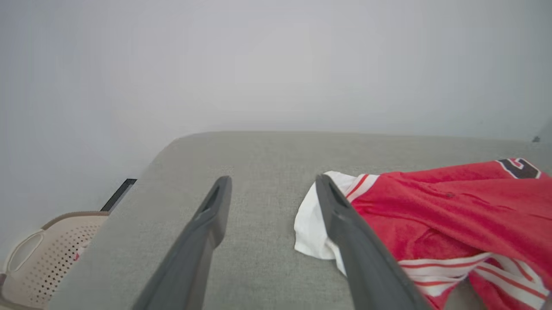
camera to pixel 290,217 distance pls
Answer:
27.3 centimeters.
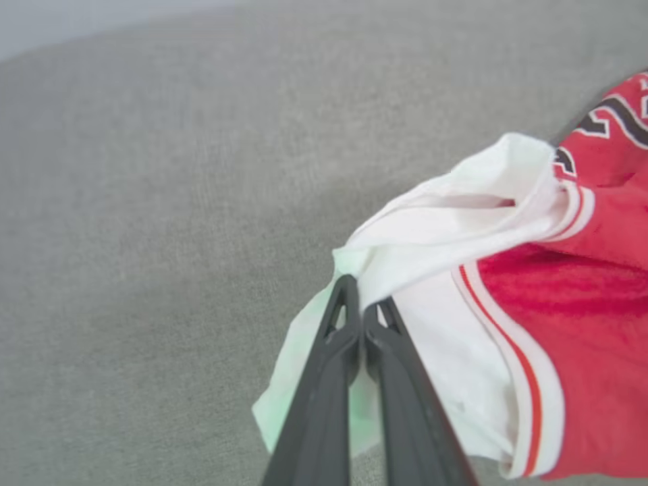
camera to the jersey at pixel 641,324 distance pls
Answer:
13.9 centimeters.
